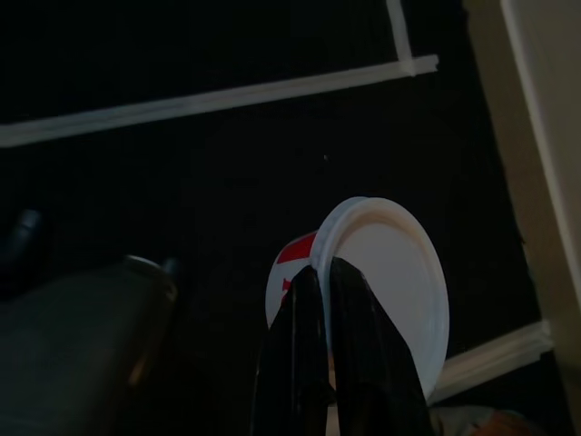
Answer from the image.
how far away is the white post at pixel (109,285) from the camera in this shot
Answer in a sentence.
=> I'd need a view that shows the white post, and this one doesn't.
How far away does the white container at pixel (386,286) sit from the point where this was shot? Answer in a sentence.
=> The camera depth at the white container at pixel (386,286) is 0.140m.
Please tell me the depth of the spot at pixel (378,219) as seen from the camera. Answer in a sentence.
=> The photo places the spot at pixel (378,219) at a depth of 0.137m.
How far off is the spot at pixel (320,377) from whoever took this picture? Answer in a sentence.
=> The spot at pixel (320,377) appears at a camera distance of 0.069m.
